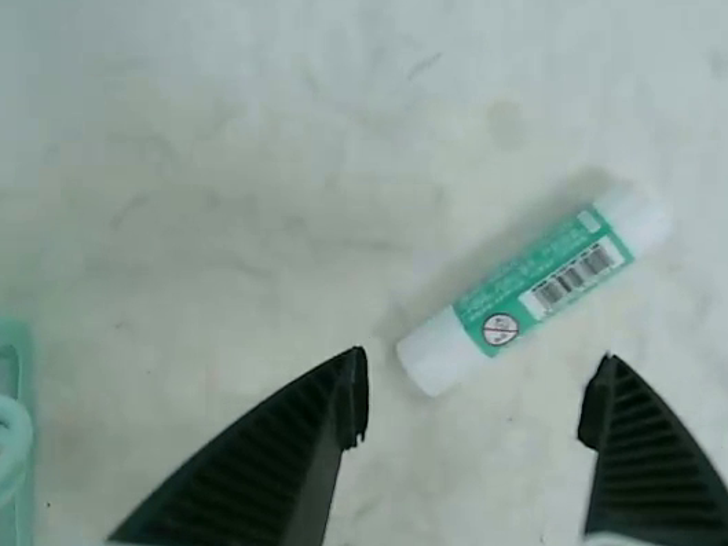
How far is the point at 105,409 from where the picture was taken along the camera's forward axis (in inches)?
8.94

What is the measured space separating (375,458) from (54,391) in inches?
4.67

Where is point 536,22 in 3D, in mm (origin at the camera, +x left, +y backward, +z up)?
(-51, -182, 73)

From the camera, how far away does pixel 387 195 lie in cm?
19.7

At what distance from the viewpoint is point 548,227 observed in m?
0.19

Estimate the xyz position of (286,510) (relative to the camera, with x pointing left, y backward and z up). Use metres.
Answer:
(0.012, -0.093, -0.036)

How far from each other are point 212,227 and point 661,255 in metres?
0.14

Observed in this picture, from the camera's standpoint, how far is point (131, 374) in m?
0.22

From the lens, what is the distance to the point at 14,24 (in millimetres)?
216

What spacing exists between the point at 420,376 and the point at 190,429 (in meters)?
0.09

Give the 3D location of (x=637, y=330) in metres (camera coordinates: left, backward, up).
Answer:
(-0.084, -0.186, -0.018)

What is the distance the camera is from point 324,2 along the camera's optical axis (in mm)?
194

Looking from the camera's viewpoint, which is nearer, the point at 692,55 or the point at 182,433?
the point at 692,55

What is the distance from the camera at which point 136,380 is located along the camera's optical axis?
0.22 metres

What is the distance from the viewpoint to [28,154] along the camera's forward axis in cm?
22.1

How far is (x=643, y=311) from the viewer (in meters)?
0.18

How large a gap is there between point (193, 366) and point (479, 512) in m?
0.11

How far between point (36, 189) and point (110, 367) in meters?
0.07

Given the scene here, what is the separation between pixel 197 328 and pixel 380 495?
0.278ft
